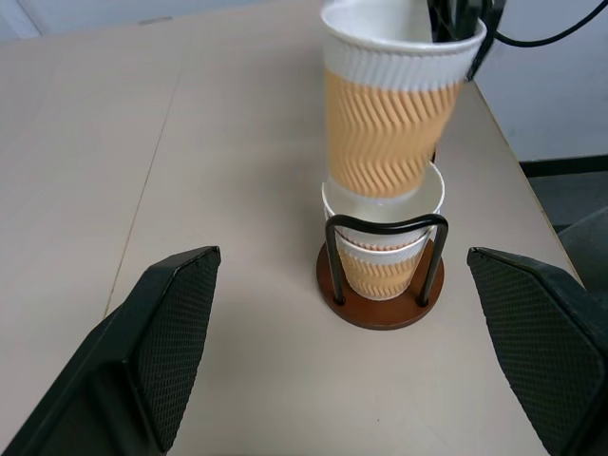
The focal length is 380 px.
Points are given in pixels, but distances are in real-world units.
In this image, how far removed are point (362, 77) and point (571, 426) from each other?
13.4 cm

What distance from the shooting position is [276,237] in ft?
1.14

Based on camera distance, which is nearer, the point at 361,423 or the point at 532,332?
the point at 532,332

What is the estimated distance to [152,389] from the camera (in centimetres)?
6.4

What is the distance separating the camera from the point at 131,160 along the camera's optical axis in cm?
43.8

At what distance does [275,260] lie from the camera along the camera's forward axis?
1.091ft

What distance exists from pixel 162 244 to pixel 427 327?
0.822 feet

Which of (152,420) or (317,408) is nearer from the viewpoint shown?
(152,420)

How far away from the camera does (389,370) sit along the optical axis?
0.27m

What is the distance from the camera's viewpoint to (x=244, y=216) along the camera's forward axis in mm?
368

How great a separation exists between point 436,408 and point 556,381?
217 millimetres

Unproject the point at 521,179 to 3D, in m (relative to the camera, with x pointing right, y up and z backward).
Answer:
(0.209, 0.049, -0.360)

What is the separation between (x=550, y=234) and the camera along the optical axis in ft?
1.07

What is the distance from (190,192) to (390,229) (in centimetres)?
26.6

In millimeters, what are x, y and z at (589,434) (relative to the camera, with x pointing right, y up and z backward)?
(47, -34, -62)

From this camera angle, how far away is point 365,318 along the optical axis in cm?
28.7

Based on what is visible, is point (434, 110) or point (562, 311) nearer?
point (562, 311)

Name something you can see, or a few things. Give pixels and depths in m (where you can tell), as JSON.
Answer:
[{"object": "wire cup holder", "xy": [385, 285]}, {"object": "held cup", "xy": [394, 105], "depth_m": 0.158}, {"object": "seated cup", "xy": [382, 253], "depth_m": 0.216}]
